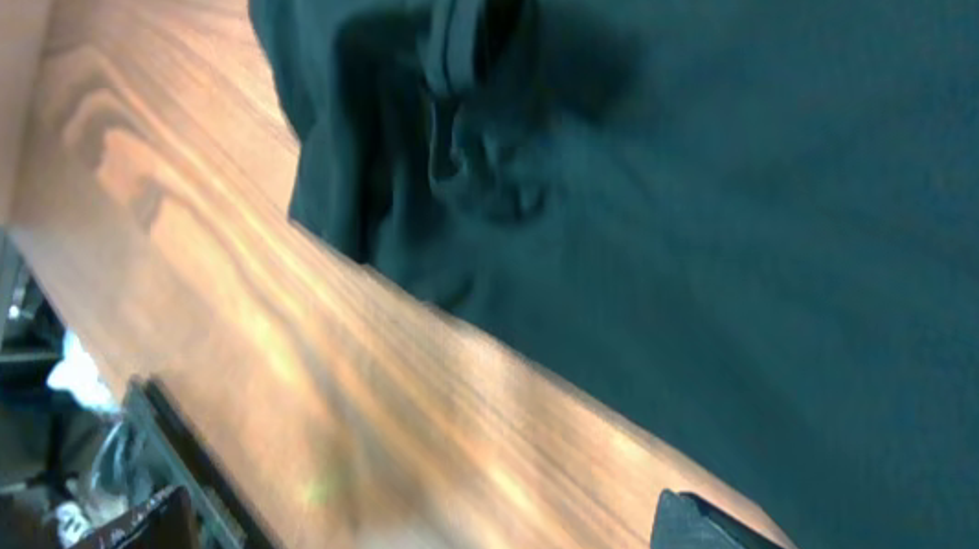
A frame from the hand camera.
fingertips to the dark cloth seen at (684, 169), forward component along the approach axis only (millimeters)? Format: JSON -> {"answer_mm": 130}
The dark cloth seen at (684, 169) sits on which side of the fingers, left or right? Format: JSON -> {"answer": "right"}
vertical distance from gripper axis to the dark cloth seen at (684, 169) (end-effector frame) (millimeters)? Format: JSON Use signs: + is down. -> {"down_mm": -28}
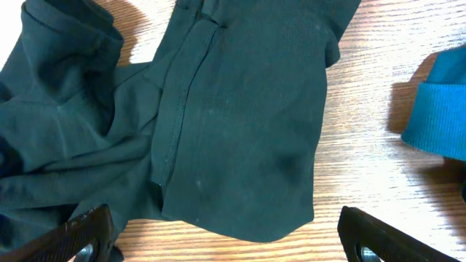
fingertips to the dark garment seen at (173, 138), forward component along the approach axis only (millimeters)? Format: JSON -> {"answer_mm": 99}
The dark garment seen at (173, 138) sits on which side of the fingers, left or right? Format: JSON -> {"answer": "left"}
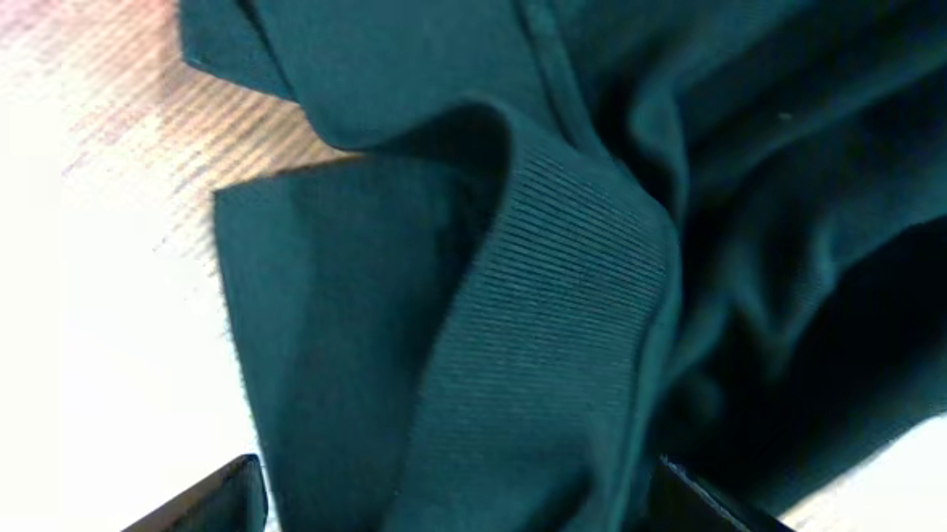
fingertips to the dark garment seen at (639, 261), forward component along the approach axis only (millimeters)? Format: JSON -> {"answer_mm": 31}
The dark garment seen at (639, 261) sits on which side of the fingers, left or right? Format: JSON -> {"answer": "right"}
